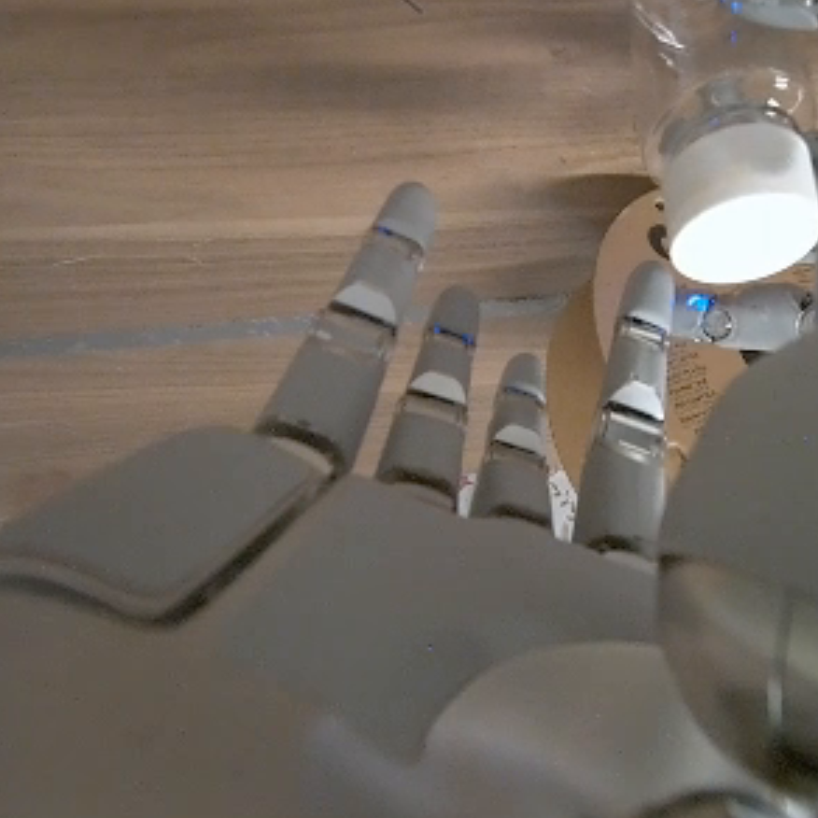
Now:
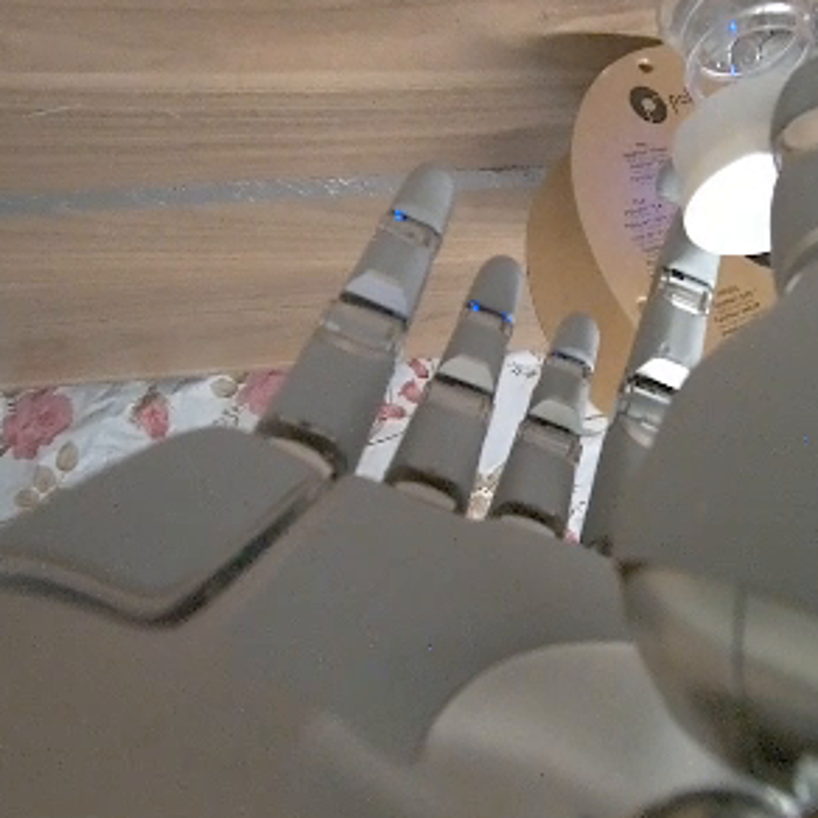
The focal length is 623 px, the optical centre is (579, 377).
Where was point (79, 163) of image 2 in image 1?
[98, 307]
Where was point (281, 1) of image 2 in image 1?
[307, 156]
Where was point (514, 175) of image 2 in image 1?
[532, 303]
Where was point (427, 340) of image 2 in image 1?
hidden
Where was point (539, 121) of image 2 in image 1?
[558, 254]
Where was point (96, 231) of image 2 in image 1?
[110, 368]
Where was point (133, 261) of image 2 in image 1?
[144, 396]
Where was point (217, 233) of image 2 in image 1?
[230, 367]
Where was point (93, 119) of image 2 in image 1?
[116, 266]
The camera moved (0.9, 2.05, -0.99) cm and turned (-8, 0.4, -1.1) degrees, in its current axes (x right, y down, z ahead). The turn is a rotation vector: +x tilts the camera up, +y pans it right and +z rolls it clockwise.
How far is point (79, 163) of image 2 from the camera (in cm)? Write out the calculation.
Match in image 1: (98, 307)
Lens distortion: small, but non-square pixels can throw off triangulation
Depth by eye: about 34.6 cm
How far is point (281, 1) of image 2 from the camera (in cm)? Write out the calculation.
Match in image 1: (307, 156)
Lens distortion: small, but non-square pixels can throw off triangulation
Depth by eye: about 28.1 cm
